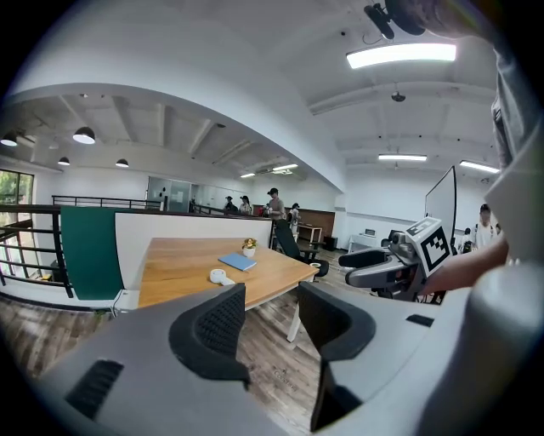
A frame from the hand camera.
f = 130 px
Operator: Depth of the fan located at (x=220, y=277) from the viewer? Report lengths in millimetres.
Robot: About 535 millimetres from the camera.
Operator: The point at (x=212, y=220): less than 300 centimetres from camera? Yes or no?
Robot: yes
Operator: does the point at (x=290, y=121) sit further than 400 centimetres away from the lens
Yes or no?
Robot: no
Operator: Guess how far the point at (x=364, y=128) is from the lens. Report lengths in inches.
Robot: Roughly 93 inches.
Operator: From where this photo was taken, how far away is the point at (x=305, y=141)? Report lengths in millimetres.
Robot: The camera is 2308 millimetres from the point at (x=305, y=141).
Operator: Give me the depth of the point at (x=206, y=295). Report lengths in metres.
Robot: That's 0.08 metres.
